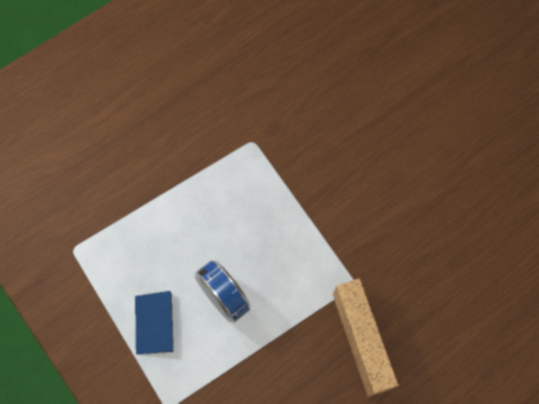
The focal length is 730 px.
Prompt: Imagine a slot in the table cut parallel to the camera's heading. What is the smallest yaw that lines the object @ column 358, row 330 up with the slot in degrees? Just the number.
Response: 20

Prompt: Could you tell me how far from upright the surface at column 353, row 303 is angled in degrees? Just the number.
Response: 90

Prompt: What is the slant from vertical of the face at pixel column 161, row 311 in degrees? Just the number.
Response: 71

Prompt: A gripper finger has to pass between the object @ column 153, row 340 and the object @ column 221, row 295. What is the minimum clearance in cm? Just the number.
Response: 3.9

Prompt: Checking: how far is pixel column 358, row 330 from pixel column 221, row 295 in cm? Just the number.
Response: 18.4

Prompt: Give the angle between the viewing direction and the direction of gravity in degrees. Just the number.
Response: 19

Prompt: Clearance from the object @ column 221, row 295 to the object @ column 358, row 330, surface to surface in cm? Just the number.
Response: 11.6

